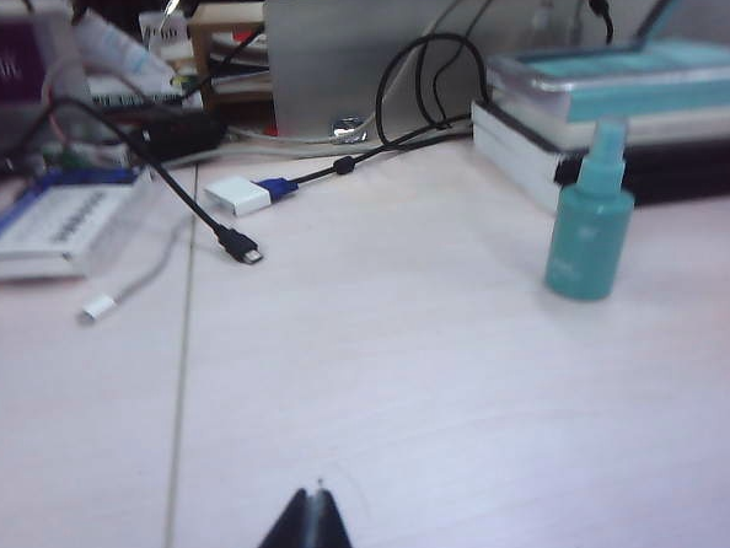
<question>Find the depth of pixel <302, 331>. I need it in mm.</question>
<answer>Somewhere near 368mm.</answer>
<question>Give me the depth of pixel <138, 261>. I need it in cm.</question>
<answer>45.2cm, roughly.</answer>
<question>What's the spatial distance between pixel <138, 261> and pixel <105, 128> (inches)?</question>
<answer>Somewhere around 10.5in.</answer>
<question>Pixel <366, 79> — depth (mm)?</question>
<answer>About 657mm.</answer>
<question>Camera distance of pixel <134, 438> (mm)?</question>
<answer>It's 292mm away.</answer>
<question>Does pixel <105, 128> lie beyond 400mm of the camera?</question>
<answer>yes</answer>
